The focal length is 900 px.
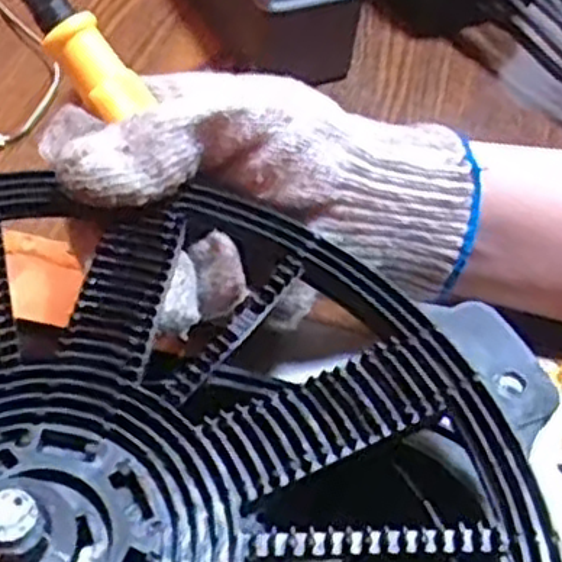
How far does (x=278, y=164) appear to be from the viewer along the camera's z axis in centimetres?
27.2

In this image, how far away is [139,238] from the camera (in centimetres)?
26.3

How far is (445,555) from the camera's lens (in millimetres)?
213

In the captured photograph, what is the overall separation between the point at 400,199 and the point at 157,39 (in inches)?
8.80

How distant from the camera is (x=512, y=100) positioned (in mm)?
451

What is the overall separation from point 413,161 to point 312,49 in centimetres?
17.3

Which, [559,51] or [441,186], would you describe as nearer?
[441,186]

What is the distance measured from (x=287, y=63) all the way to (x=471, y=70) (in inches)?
3.76

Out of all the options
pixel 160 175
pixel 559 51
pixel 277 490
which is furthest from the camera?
pixel 559 51

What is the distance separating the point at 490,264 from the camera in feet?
1.025

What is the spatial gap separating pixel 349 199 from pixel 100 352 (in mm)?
95

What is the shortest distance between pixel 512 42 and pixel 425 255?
20.0cm

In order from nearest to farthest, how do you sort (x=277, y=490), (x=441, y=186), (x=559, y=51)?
1. (x=277, y=490)
2. (x=441, y=186)
3. (x=559, y=51)

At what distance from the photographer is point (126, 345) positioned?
23.7cm

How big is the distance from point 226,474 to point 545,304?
155 millimetres

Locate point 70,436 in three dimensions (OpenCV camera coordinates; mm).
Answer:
(-52, 38, 218)

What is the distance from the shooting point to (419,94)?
447 mm

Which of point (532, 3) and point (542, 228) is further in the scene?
point (532, 3)

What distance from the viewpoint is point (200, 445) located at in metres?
0.222

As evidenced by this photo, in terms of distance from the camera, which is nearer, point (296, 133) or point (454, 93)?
point (296, 133)

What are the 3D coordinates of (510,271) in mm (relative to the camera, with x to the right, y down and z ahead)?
(78, -3, 313)

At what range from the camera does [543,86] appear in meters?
0.440

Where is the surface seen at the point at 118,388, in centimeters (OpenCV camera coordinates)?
(-4.2, 2.8, 22.8)
